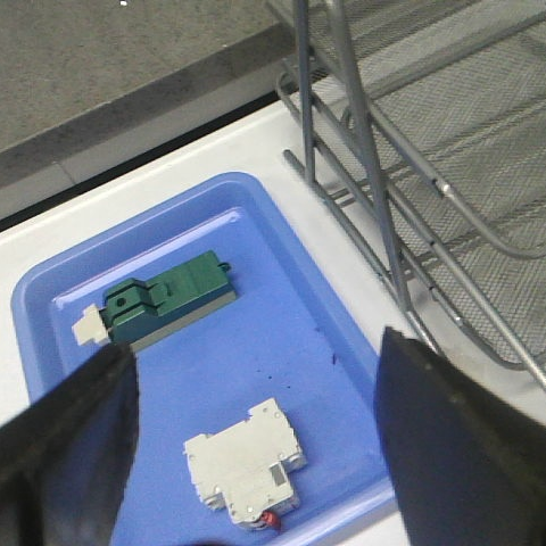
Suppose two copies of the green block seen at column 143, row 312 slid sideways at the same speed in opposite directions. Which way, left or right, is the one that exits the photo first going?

left

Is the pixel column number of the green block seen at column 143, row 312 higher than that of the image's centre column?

no

